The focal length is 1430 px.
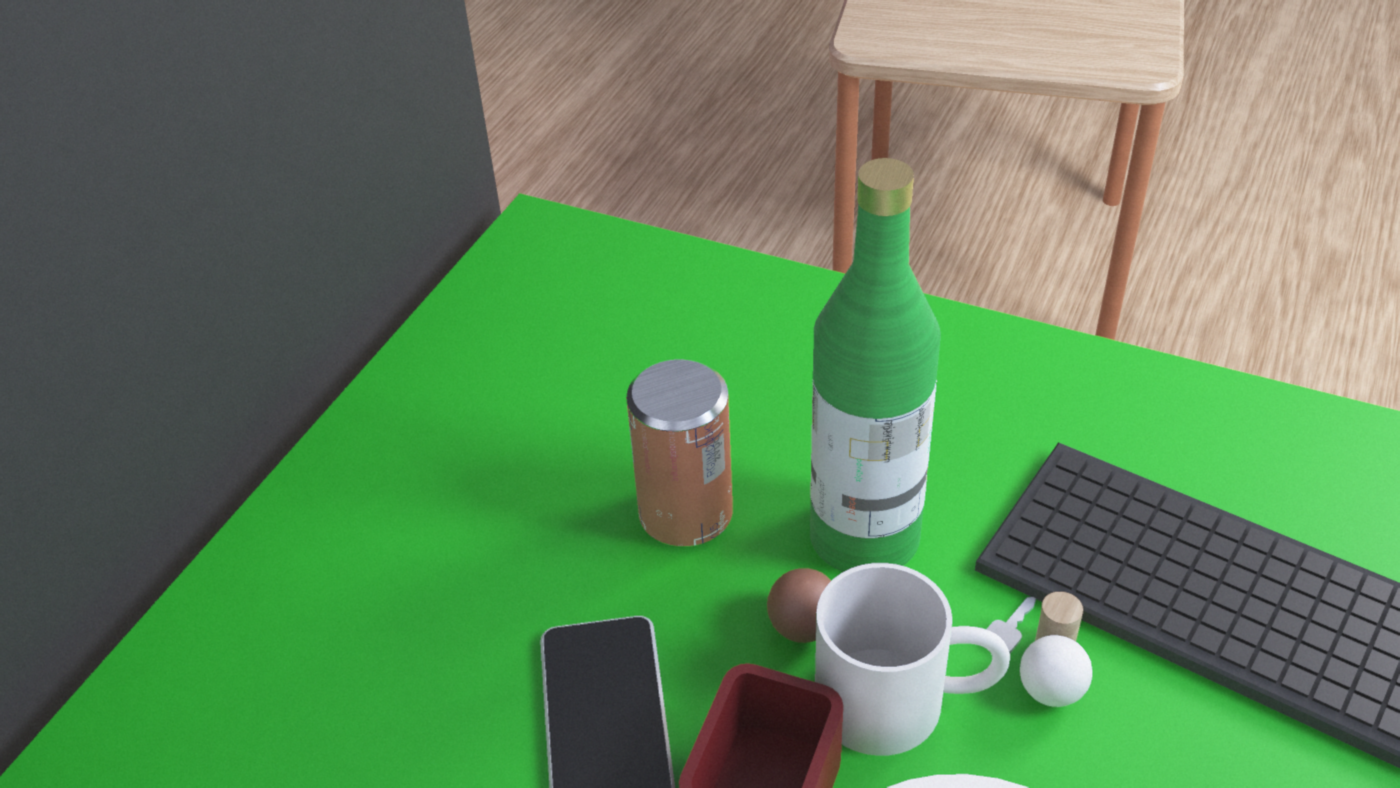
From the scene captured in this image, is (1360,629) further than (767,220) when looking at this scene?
No

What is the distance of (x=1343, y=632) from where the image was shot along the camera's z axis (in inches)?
35.15

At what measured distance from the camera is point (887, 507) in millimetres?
915

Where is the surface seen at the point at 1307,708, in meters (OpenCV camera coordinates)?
(0.364, 0.189, 0.858)

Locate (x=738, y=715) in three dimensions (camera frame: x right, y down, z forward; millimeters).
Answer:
(23, 195, 866)

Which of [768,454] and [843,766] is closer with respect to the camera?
[843,766]

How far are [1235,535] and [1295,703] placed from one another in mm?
129

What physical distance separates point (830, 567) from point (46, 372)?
0.513 meters

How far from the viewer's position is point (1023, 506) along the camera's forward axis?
0.982 m

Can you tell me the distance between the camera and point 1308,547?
94.6 centimetres

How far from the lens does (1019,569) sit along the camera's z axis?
0.943m

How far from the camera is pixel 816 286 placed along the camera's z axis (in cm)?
118.1

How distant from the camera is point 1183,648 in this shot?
2.929 feet

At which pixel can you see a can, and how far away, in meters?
[681, 451], 0.916 meters

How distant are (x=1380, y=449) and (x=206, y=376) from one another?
83.7cm

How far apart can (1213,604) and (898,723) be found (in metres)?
0.233

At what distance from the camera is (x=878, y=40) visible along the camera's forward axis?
6.017 feet

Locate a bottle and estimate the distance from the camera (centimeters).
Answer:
[873, 388], 84.0 centimeters

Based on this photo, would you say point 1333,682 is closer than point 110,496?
Yes
